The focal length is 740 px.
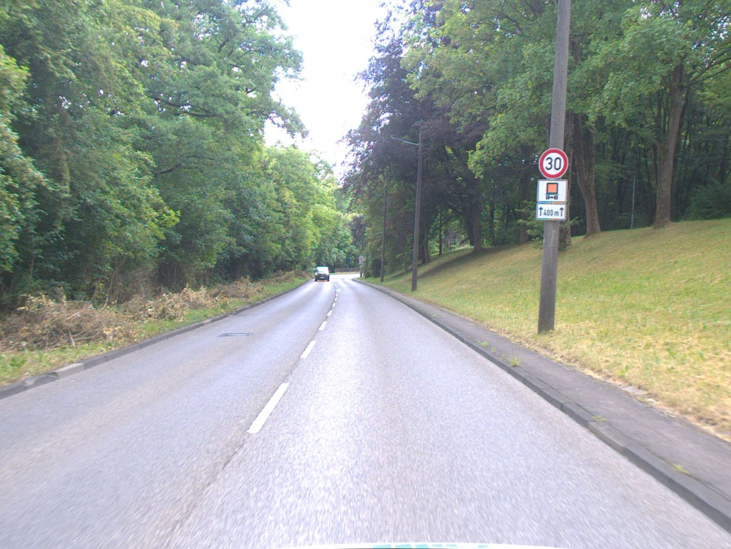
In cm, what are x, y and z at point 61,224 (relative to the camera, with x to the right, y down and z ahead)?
(-649, -102, 1605)

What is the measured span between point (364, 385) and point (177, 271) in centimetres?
2408

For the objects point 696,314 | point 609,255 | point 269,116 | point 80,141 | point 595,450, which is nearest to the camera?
point 595,450

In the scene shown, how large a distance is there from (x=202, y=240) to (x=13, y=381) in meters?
22.0

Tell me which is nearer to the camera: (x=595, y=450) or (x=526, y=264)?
(x=595, y=450)

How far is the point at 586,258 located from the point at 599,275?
5.32 metres

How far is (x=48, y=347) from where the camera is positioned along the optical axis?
43.4 feet

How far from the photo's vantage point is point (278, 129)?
42.3 metres

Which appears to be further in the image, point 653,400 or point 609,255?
point 609,255

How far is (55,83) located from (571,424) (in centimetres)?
1256

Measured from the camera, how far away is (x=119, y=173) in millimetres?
18355

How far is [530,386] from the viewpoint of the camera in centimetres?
970

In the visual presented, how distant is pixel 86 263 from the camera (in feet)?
67.9

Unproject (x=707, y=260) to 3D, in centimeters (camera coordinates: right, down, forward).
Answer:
(894, -36, 1896)

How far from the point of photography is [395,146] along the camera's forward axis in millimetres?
55508

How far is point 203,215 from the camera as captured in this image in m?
30.4

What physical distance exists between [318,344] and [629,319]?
6.36m

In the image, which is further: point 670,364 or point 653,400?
point 670,364

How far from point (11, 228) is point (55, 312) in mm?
1836

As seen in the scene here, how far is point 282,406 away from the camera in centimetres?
845

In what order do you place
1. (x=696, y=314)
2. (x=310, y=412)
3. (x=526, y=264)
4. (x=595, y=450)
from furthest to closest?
(x=526, y=264)
(x=696, y=314)
(x=310, y=412)
(x=595, y=450)

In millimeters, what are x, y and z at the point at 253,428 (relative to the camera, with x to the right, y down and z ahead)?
(-1081, 1422, 7216)

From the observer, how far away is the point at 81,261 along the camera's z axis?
20.2 m
